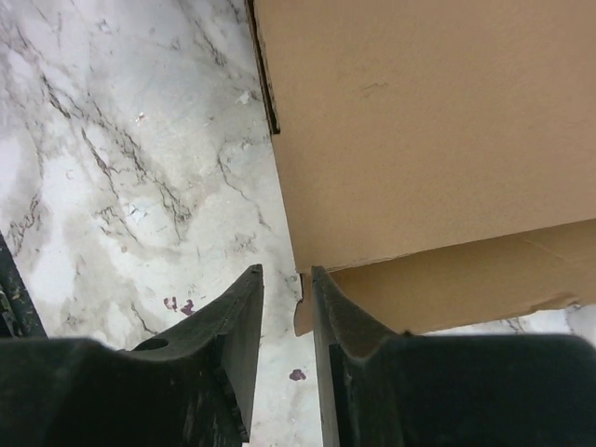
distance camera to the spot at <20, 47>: 22.2cm
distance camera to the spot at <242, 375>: 11.3cm
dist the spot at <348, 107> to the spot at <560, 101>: 8.6cm
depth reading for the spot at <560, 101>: 14.7cm
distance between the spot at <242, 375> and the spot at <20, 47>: 24.5cm
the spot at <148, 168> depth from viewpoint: 22.2cm
